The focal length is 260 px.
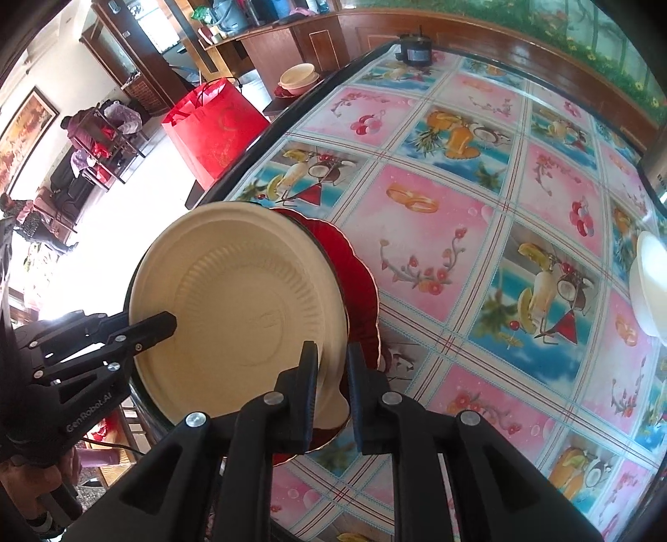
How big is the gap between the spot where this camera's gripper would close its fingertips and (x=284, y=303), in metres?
0.050

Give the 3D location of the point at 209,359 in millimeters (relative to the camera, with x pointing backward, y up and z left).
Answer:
(-163, -55, 87)

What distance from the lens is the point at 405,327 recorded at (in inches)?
7.57

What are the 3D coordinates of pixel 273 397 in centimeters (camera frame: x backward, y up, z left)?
(-7.6, -3.8, 1.9)

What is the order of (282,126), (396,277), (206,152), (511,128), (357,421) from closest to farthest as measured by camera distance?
(357,421)
(396,277)
(511,128)
(282,126)
(206,152)

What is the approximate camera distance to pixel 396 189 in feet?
0.775

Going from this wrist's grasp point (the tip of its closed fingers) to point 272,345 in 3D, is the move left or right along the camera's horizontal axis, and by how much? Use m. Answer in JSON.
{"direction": "left", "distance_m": 0.039}

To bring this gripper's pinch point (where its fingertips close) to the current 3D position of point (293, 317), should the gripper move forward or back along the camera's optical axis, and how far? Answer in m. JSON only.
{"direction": "forward", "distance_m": 0.029}

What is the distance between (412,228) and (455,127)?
16.9cm

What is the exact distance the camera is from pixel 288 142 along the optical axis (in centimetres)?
30.3

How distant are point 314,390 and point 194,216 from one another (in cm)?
12.6

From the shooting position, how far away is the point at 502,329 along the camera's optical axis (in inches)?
6.71

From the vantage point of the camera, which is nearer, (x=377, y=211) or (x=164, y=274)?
(x=164, y=274)

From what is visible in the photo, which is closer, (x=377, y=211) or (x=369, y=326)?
(x=369, y=326)

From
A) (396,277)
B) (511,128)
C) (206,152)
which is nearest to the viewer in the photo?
(396,277)

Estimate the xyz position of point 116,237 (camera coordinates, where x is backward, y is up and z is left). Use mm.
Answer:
(-1625, 388, 1860)

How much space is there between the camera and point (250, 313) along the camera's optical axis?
0.547ft

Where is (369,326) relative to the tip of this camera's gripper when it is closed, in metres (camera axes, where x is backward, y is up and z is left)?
(-0.024, 0.009, -0.022)

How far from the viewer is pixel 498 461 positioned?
1.81 inches

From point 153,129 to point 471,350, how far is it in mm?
3932

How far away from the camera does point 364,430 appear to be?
0.067 m

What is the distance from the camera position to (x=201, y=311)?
6.54 inches

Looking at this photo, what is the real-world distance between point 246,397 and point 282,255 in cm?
9.9

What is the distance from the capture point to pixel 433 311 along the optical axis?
0.191m

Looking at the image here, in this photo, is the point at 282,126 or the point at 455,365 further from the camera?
the point at 282,126

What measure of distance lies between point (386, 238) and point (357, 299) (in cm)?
8.4

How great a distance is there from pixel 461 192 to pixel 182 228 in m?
0.242
